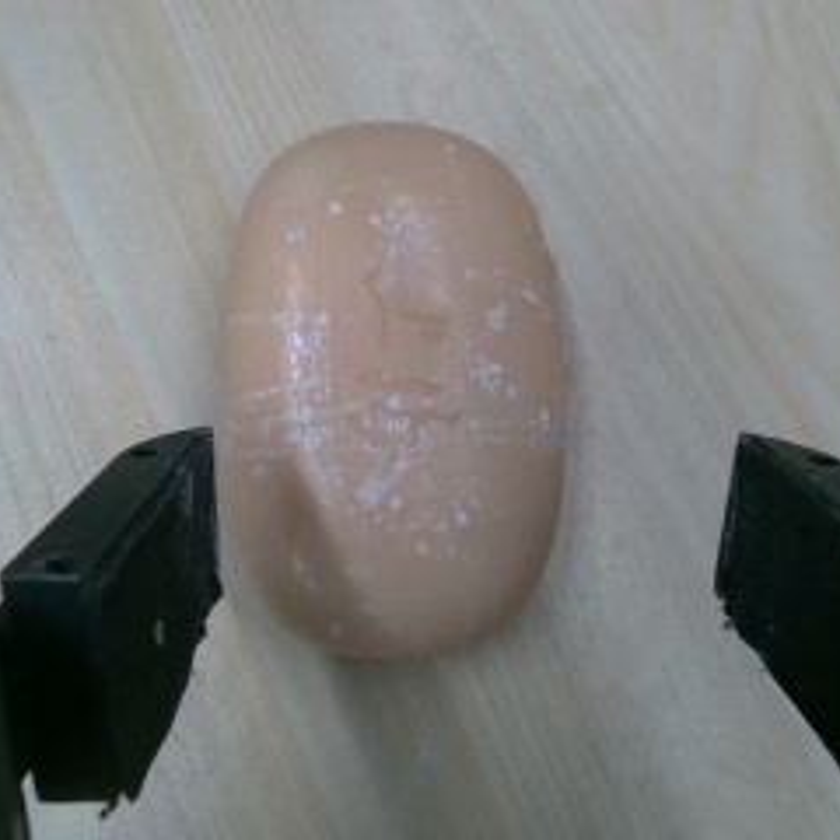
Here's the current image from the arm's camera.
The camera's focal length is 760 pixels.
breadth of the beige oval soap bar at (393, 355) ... 55 millimetres
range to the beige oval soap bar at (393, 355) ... 120 millimetres
